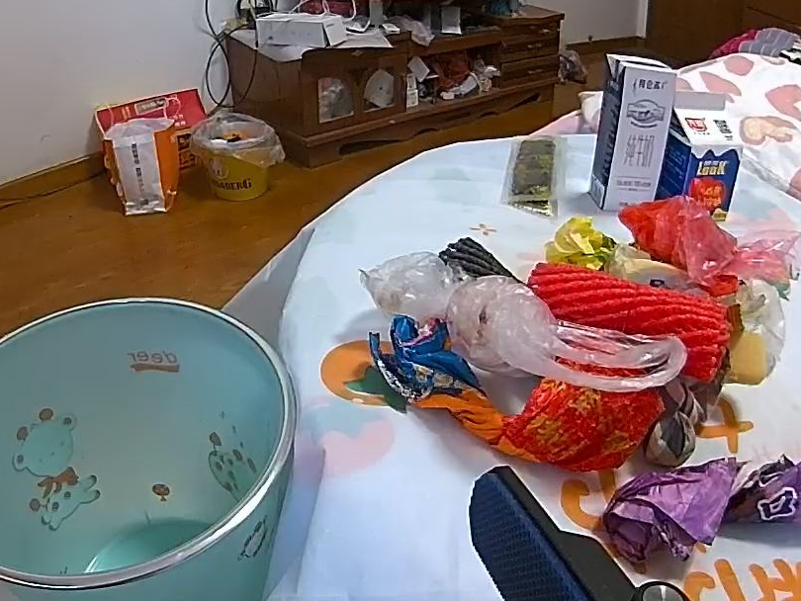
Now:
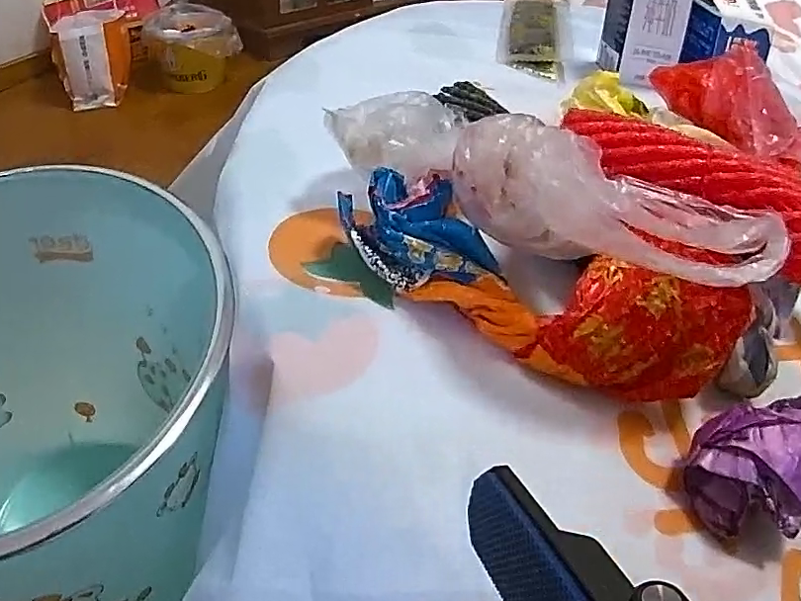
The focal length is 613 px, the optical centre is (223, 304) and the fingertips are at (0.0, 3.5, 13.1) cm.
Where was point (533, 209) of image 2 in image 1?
[495, 350]
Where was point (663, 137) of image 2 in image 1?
[601, 283]
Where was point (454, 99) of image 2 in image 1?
[456, 254]
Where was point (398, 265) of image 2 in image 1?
[409, 383]
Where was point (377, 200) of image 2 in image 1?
[396, 339]
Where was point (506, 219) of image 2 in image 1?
[481, 354]
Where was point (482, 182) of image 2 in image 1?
[464, 329]
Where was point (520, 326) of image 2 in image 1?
[492, 423]
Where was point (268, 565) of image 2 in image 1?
[320, 581]
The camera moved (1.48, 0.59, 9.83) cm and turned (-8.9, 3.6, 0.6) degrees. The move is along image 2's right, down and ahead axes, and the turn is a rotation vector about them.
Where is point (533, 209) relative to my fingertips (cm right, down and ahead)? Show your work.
Match in image 1: (495, 350)
Lens distortion: large, but it mostly cancels out here
Corrected for the turn = (495, 350) rotated by (8.9, -3.6, -0.6) degrees = (450, 252)
Parallax in x = 450 - 533 = -83 px
Pixels from centre = 450 - 223 = 227 px
Depth = (focal length * move right - pixels from centre * move ahead) / parallax = (613 * 1.48 - 227 * 9.83) / (-83) = (907.24 - 2231.41) / (-83) = -1324.17 / (-83) = 16.0 cm
Right of the camera: about 9.1 cm
Down from the camera: about -2.7 cm
Offset = (right, down, depth) - fingertips = (9.1, -2.7, 16.0) - (0.0, 3.5, 13.1) = (9.1, -6.2, 2.9) cm
Would the fingertips close on that exact spot? no
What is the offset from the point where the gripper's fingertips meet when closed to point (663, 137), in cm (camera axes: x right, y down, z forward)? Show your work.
Match in image 1: (601, 283)
Lens distortion: too large to triangulate
Depth: about 17.2 cm
Right of the camera: about 15.8 cm
Down from the camera: about -6.0 cm
Offset = (right, down, depth) - fingertips = (15.8, -6.0, 17.2) - (0.0, 3.5, 13.1) = (15.8, -9.5, 4.1) cm
Would the fingertips close on that exact spot? no
